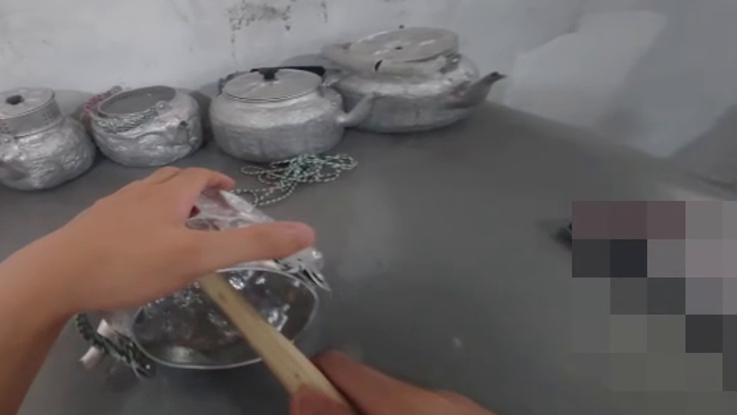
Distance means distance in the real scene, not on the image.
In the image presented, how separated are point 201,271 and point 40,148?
0.348 meters

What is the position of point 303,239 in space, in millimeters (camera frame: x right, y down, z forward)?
(-26, 21, 218)

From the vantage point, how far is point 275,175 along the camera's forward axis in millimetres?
468

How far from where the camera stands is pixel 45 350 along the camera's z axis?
0.156m

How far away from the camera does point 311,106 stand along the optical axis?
0.450 meters

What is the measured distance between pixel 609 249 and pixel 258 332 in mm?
342

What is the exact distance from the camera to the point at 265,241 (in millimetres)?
201

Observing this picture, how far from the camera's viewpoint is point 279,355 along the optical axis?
0.233 m

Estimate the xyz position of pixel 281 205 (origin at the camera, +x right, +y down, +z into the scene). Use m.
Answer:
(-0.070, 0.003, 0.434)

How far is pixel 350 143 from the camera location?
543 millimetres

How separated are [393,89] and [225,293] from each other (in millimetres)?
351

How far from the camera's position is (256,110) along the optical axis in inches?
17.18

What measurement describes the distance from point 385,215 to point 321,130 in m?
0.129

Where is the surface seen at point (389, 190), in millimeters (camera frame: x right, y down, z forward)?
(20, -21, 465)

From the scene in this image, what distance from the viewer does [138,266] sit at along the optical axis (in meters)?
0.165

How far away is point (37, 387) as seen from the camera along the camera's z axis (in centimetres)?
25.1
